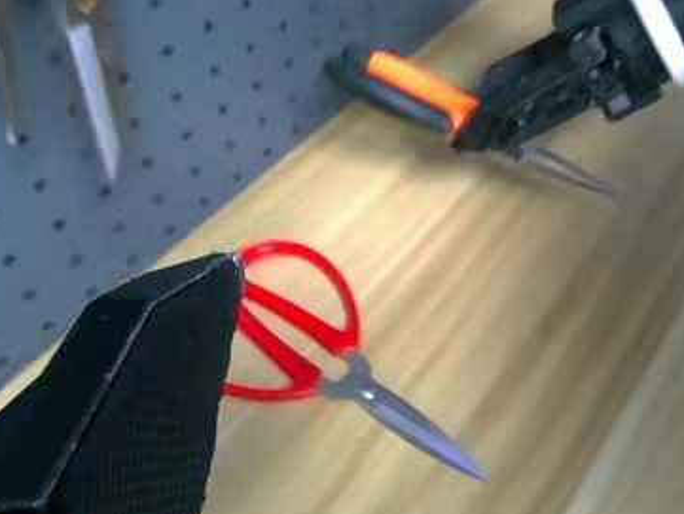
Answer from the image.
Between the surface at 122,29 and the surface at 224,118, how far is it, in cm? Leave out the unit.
9
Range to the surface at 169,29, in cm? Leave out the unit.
32
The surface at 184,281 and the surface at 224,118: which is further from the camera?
surface at 224,118
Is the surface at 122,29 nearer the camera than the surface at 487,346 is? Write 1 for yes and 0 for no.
1
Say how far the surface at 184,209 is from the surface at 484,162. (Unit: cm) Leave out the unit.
17
